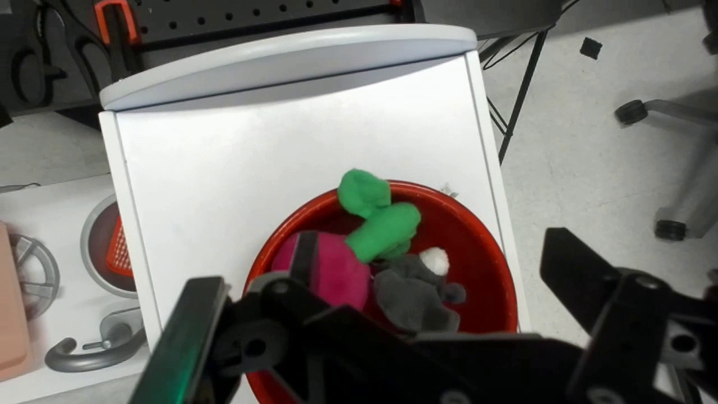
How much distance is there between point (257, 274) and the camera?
22.1 cm

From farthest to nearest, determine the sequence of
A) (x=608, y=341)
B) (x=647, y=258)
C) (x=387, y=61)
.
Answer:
(x=647, y=258), (x=387, y=61), (x=608, y=341)

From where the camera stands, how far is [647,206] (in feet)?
4.164

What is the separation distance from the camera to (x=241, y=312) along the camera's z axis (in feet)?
0.369

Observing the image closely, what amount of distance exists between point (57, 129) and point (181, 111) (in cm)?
99.1

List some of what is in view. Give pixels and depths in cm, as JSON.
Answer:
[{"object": "narrower green stem", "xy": [387, 232], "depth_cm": 23.4}]

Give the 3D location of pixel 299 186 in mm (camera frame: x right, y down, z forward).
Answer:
(-39, -10, 277)

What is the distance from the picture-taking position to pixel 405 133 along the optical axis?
288 mm

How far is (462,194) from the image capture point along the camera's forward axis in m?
0.293

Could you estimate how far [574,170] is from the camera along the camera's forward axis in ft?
4.026

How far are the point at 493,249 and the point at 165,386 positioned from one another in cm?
19.7

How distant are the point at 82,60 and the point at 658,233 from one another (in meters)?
1.491

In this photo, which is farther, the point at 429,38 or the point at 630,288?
the point at 429,38

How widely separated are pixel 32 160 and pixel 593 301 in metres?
1.244

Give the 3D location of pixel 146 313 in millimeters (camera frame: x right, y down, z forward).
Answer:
(-133, 71, 260)

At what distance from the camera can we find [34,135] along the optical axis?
101.0 centimetres

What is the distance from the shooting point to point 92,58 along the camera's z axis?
0.372 m

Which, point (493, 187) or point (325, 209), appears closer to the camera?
point (325, 209)
